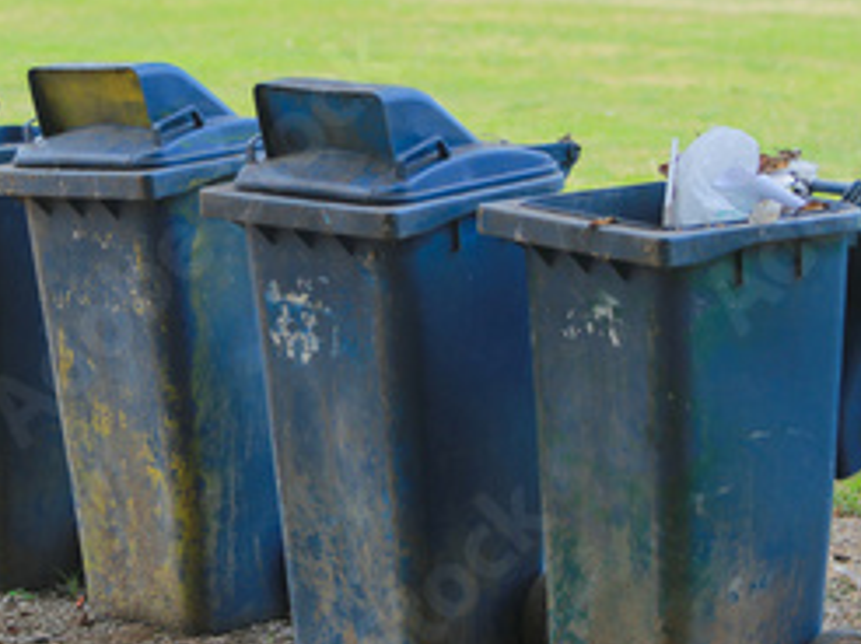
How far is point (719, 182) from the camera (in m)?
4.184
